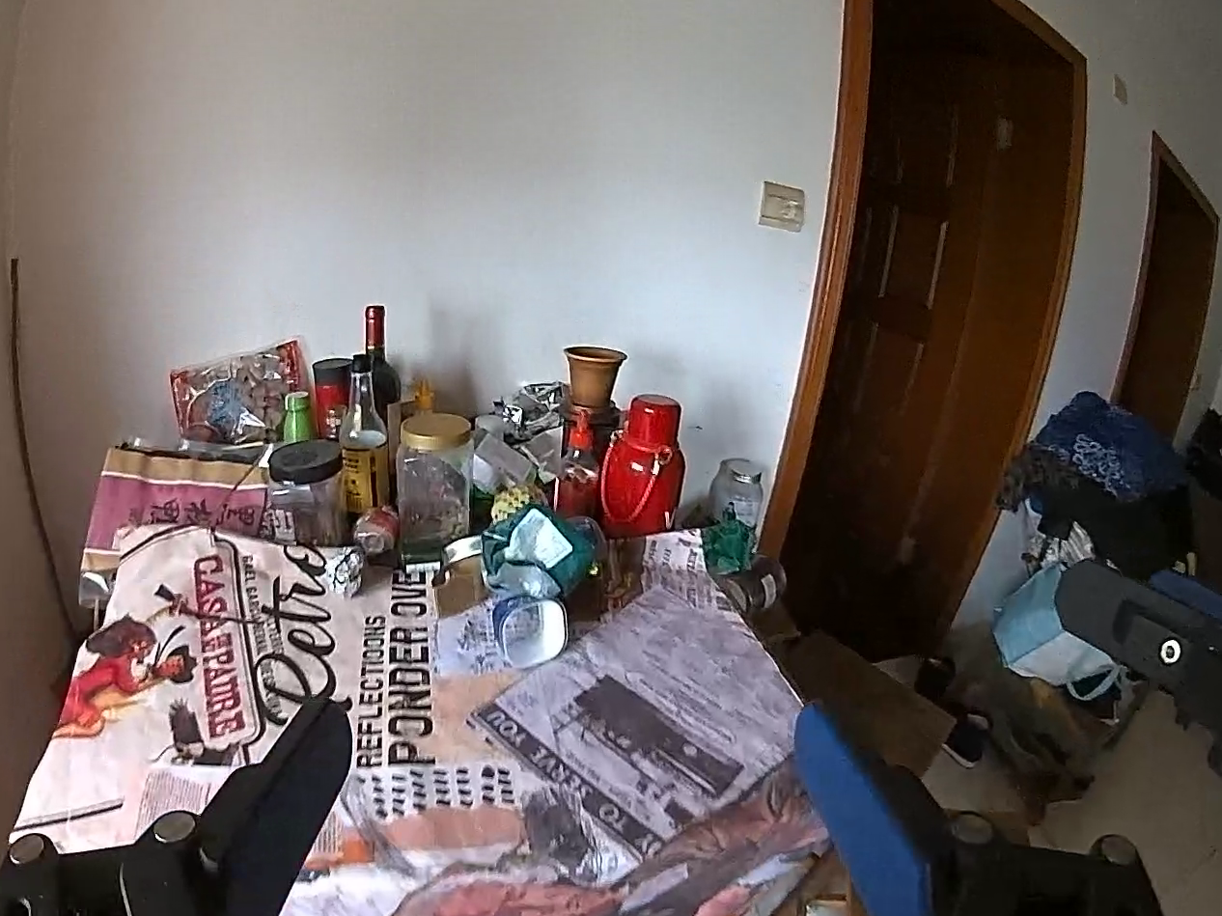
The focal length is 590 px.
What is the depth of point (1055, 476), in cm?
116.8
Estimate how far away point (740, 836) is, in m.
0.42
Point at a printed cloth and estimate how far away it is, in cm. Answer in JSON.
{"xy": [418, 733], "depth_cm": 49.1}
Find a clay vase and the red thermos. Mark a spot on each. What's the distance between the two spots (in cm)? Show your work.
Clay vase: at (597, 375), depth: about 75.4 cm
Red thermos: at (647, 467), depth: about 71.3 cm
Offset in the image plane: about 14.0 cm
Depth offset = 75.4 - 71.3 = 4.1 cm
Straight-line distance = sqrt(offset in the image plane^2 + depth offset^2) = sqrt(14.0^2 + 4.1^2) = 14.6 cm
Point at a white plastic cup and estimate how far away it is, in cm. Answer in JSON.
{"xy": [534, 631], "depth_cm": 57.9}
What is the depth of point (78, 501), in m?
0.84
